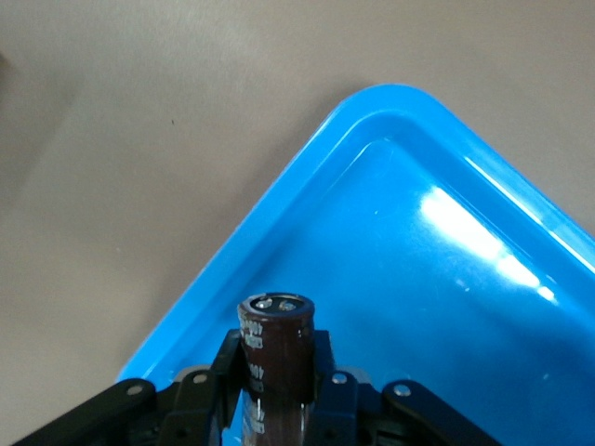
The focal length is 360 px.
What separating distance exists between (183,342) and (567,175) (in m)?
0.235

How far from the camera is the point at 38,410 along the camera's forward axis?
26.0 centimetres

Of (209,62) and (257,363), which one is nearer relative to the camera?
(257,363)

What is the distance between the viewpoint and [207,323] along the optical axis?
21.3cm

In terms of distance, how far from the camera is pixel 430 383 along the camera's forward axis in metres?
0.221

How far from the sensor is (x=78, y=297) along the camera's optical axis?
24.1cm

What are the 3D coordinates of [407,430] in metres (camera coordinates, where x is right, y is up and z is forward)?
(0.030, -0.057, 0.101)

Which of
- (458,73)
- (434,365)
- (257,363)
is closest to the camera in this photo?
(257,363)

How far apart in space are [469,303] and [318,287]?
3.52 inches

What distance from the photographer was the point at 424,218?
0.205 m

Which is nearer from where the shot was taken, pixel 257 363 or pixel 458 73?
pixel 257 363

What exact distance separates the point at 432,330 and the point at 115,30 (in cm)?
25.8

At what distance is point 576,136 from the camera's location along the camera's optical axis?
19.4 centimetres

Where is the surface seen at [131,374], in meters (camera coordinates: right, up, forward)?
(-0.096, -0.084, 0.203)

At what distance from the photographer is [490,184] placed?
0.172 m

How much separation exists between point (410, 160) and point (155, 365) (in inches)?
7.23

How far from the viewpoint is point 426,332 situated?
0.707ft

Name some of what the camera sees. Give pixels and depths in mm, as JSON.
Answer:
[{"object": "dark brown electrolytic capacitor", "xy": [277, 345], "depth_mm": 128}, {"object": "tray floor", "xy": [446, 261], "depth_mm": 207}]
